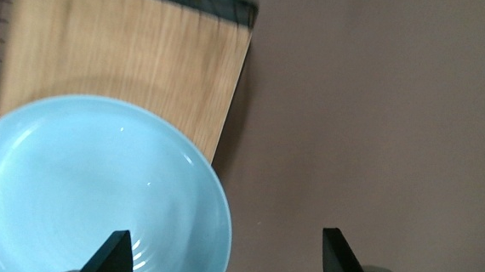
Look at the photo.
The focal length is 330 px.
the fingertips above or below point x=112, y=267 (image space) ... Above
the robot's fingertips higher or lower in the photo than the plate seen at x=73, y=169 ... Lower
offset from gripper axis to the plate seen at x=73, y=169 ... Left by 11 centimeters, then up by 2 centimeters
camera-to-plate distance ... 22 centimeters
